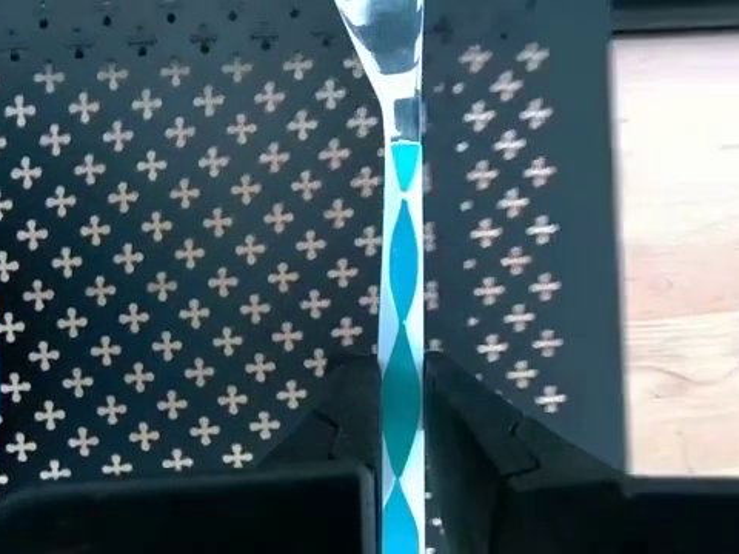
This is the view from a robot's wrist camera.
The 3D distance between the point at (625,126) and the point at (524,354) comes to 8.0 in.
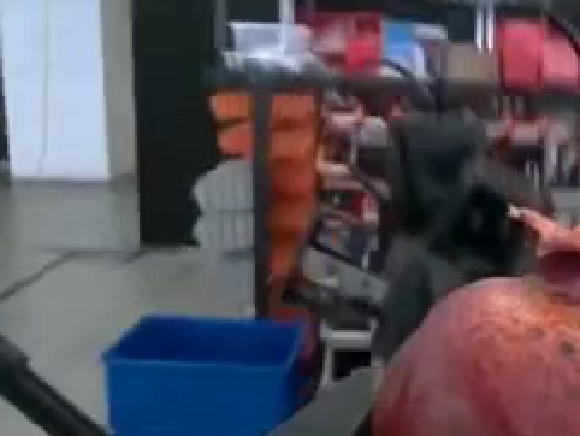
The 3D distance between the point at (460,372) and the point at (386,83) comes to 87.1 in.
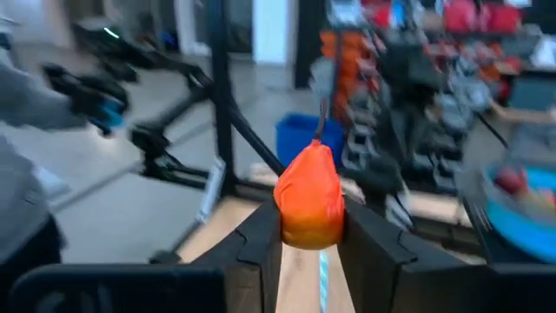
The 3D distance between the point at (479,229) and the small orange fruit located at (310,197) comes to 17.7 in.
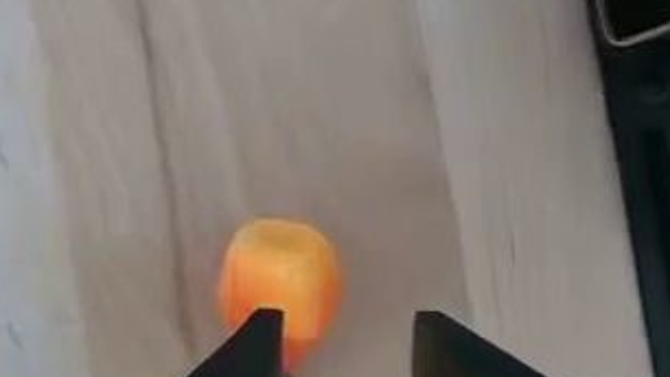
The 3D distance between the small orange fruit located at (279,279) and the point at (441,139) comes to 2.3 in.
